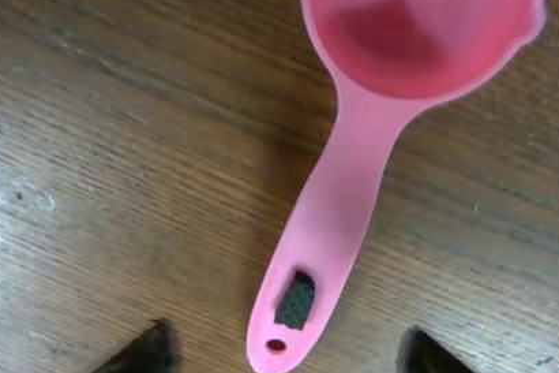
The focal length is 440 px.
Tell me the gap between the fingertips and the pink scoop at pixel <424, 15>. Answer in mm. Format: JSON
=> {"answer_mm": 84}
